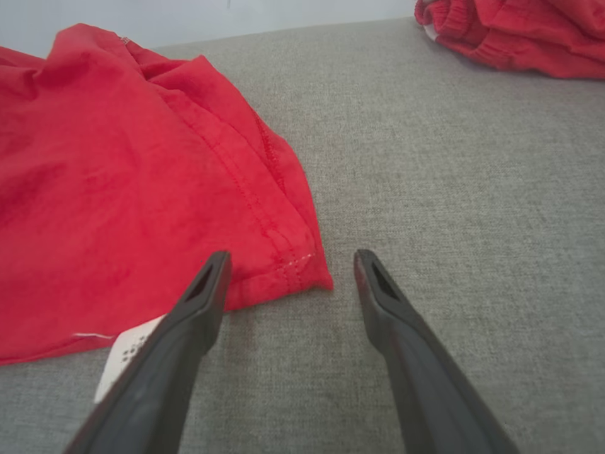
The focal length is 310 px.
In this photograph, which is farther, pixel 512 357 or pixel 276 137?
pixel 276 137

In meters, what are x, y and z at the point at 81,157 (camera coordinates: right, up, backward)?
(-0.116, 0.036, -0.158)

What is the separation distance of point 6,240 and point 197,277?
0.117 m

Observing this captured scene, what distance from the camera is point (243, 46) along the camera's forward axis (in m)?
0.273

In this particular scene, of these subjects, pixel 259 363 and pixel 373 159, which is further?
pixel 373 159

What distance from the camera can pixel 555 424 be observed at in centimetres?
8.6

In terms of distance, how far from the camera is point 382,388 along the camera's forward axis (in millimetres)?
98

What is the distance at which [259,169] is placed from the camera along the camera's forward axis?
14.4 centimetres

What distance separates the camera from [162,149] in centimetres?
14.5

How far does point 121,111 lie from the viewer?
0.164m

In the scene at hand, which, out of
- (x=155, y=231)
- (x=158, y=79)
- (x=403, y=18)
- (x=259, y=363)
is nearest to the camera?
(x=259, y=363)

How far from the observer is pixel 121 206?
143 millimetres

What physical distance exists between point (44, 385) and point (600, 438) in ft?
0.602

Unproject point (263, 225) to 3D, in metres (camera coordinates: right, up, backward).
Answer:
(-0.016, 0.001, -0.126)

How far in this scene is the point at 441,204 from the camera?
137 mm

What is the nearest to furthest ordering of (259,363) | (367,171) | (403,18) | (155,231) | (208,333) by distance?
1. (208,333)
2. (259,363)
3. (155,231)
4. (367,171)
5. (403,18)

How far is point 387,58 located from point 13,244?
252 millimetres

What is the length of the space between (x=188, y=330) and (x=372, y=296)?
0.049 m

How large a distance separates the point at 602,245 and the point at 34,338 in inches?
9.06

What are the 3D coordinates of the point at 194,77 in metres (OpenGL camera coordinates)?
(-0.065, 0.089, -0.182)

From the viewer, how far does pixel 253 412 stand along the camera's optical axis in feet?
0.324

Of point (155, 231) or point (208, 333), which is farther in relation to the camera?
point (155, 231)

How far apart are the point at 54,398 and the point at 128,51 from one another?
0.208 meters
